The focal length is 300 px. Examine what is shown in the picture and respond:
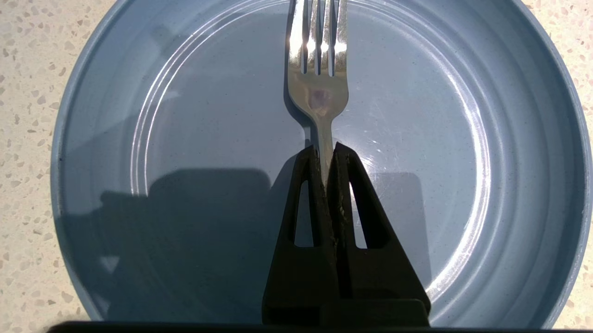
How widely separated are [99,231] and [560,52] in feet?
0.72

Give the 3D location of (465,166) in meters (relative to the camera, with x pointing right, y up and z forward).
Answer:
(0.073, 0.002, 0.130)

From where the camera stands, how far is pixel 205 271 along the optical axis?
0.401 feet

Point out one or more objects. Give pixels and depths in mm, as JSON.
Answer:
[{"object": "pale blue plate", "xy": [185, 115], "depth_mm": 130}, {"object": "silver fork", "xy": [318, 88], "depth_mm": 127}]

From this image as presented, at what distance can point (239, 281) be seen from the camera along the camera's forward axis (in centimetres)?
12.2

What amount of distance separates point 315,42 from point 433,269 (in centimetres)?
10.9

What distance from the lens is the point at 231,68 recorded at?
133 mm

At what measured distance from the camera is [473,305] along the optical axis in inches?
4.88

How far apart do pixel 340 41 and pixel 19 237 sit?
0.16 meters

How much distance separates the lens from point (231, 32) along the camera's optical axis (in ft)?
0.44

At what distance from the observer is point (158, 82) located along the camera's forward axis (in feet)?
0.43

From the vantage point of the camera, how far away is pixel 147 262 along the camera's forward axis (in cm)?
12.3

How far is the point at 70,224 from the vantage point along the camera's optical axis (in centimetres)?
12.0

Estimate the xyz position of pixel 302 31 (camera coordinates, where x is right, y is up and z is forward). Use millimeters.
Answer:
(2, 61, 130)

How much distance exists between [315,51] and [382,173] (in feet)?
0.20
